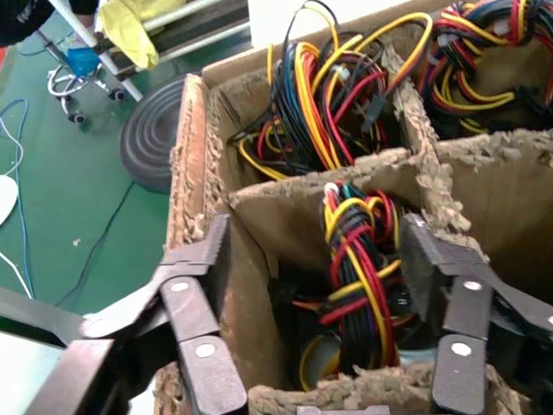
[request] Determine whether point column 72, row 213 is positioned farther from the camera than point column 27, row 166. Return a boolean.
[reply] false
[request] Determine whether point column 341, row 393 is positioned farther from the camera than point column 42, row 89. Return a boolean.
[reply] false
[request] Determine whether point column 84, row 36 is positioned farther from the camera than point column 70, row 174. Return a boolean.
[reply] false
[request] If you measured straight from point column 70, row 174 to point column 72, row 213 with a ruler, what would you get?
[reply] 0.27 m
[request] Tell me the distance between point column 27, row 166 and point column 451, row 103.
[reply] 2.71 m
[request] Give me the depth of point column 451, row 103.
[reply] 0.22 m
